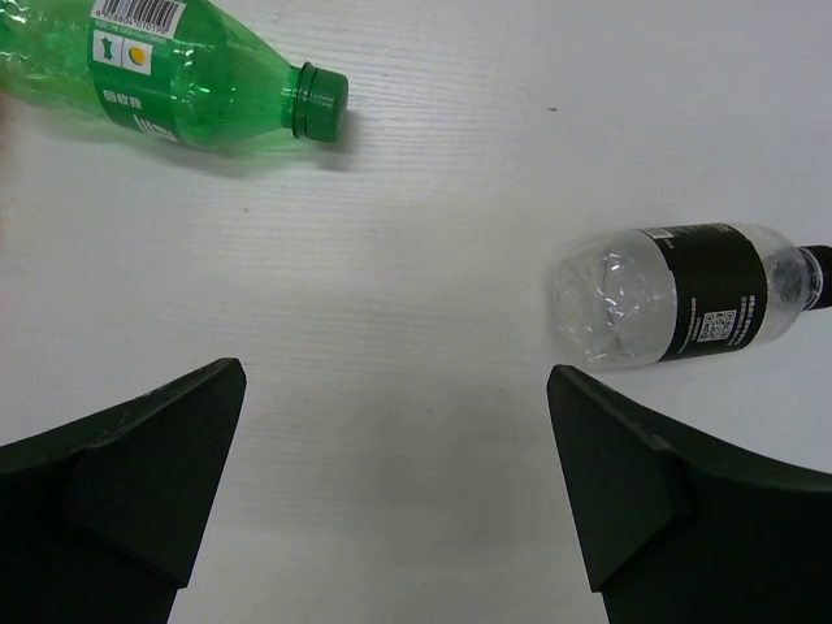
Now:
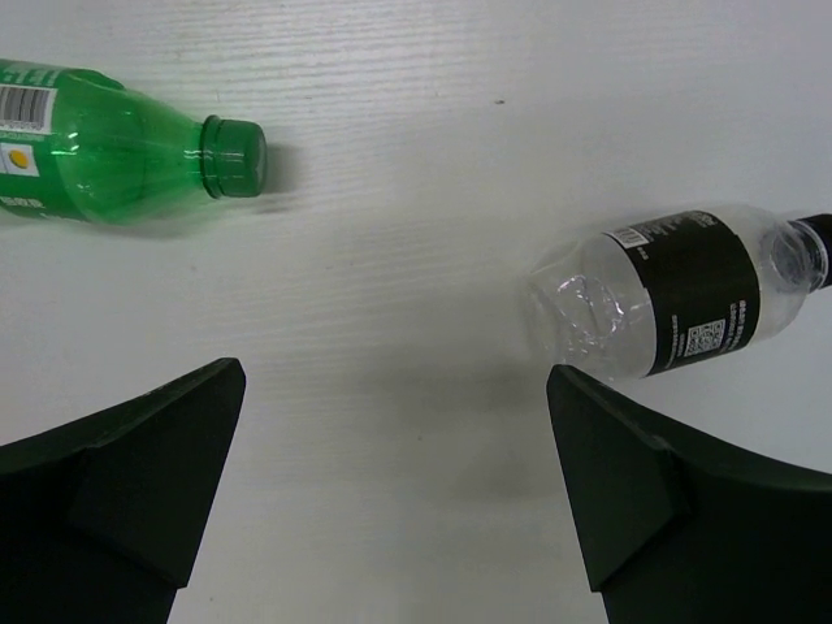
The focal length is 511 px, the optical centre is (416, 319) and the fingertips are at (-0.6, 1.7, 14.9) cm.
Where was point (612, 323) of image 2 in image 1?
[638, 301]
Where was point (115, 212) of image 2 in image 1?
[205, 129]
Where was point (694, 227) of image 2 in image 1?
[714, 231]
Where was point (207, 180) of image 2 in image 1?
[296, 117]
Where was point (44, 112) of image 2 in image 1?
[172, 20]
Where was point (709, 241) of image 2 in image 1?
[727, 242]
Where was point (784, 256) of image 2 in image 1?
[785, 276]
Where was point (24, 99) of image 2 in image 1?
[155, 6]
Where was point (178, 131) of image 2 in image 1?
[277, 70]
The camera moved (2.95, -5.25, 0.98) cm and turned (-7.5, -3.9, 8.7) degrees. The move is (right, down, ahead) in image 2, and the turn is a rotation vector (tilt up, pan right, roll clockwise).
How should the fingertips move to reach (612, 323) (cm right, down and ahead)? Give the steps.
Match in image 1: (638, 301)
Lens distortion: small
With the camera's turn undone = (638, 301) rotated by (7.5, 3.9, -8.7) degrees = (674, 194)
Disparity in y = 194 − 323 = -129 px
Pixels from centre = 194 − 319 = -125 px
Depth = (focal length × move down − pixels from centre × move ahead) ÷ disparity = (511 × (-5.25) − (-125) × 0.98) ÷ (-129) = (-2682.75 − (-122.5)) ÷ (-129) = -2560.25 ÷ (-129) = 19.8 cm
Right of the camera = (x − centre x) × depth ÷ focal length = (612 − 416) × 19.8 ÷ 511 = 7.6 cm
Down from the camera = (y − centre y) × depth ÷ focal length = (323 − 319) × 19.8 ÷ 511 = 0.2 cm
Offset = (right, down, depth) − fingertips = (7.6, 0.2, 19.8) − (-0.6, 1.7, 14.9) = (8.2, -1.5, 4.9) cm
Between the fingers? no
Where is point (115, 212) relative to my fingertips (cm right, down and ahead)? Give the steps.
Match in image 1: (205, 129)
Lens distortion: small
With the camera's turn undone = (205, 129) rotated by (7.5, 3.9, -8.7) degrees = (203, 89)
Disparity in y = 89 − 212 = -123 px
Pixels from centre = 89 − 319 = -230 px
Depth = (focal length × move down − pixels from centre × move ahead) ÷ disparity = (511 × (-5.25) − (-230) × 0.98) ÷ (-123) = (-2682.75 − (-225.4)) ÷ (-123) = -2457.35 ÷ (-123) = 20.0 cm
Right of the camera ≈ -12.0 cm
Down from the camera ≈ -4.3 cm
Offset = (right, down, depth) − fingertips = (-12.0, -4.3, 20.0) − (-0.6, 1.7, 14.9) = (-11.4, -6.0, 5.1) cm
Between the fingers? no
